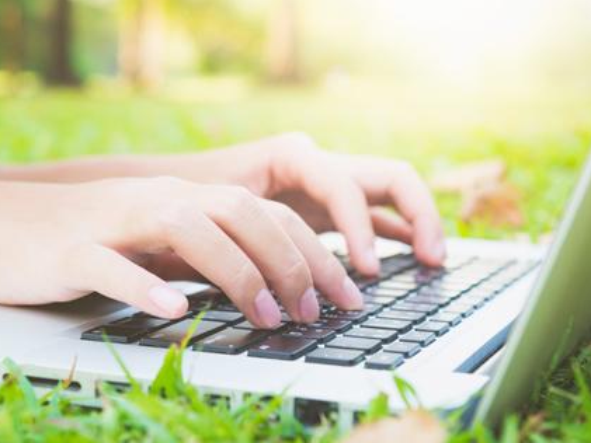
### Of the spot at pixel (287, 170) and the spot at pixel (278, 321), which sits deeper in the scene?
A) the spot at pixel (287, 170) B) the spot at pixel (278, 321)
A

### Camera distance of the laptop keyboard?
A) 83.0 cm B) 279.4 cm C) 152.3 cm D) 512.7 cm
A

### Estimate how far from the lens the spot at pixel (0, 247) is.
A) 89.1 cm B) 141.6 cm C) 357.3 cm D) 224.9 cm
A

### How far back from the lens is the spot at pixel (86, 261)?
A) 48.3 cm B) 27.6 cm C) 84.5 cm
C

### How far off is the laptop keyboard @ (339, 331) from the spot at pixel (86, 261)?
A) 12.5 cm B) 8.9 cm C) 17.7 cm
A

